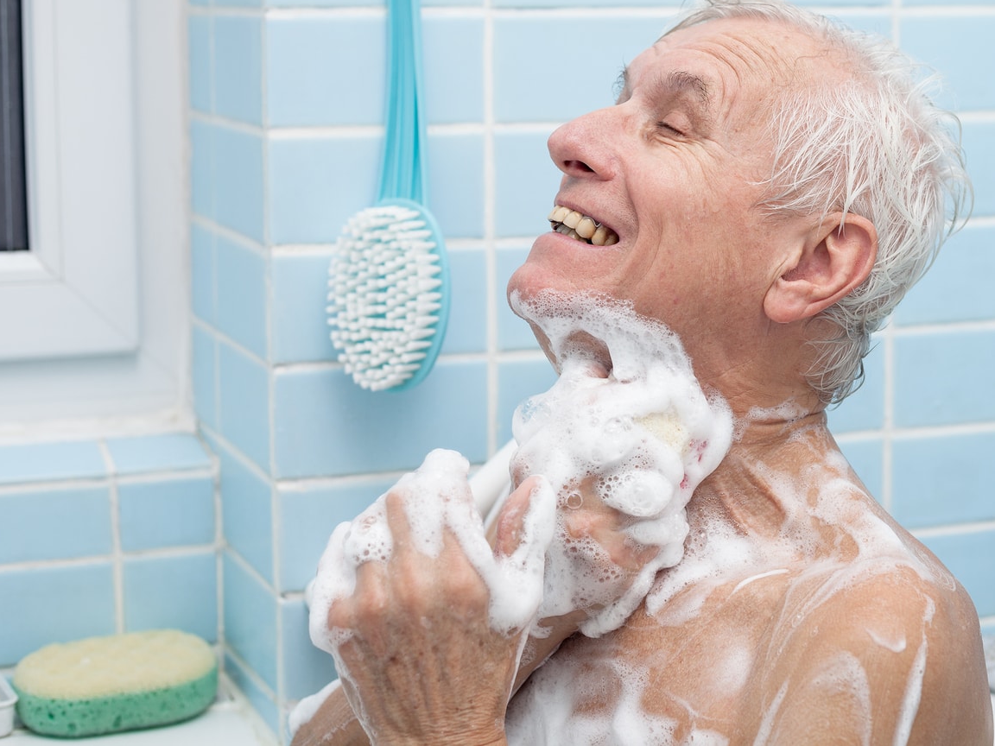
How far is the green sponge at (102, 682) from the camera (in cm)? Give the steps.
Endpoints: (17, 696), (216, 670)
True span ≈ 21.3 cm
Span in the image = √((216 − 17)² + (696 − 670)²) = 201 px
Focal length ≈ 1470 px
Depth = focal length × true span ÷ span in the image = 1470 × 21.3 ÷ 201 = 155.8 cm
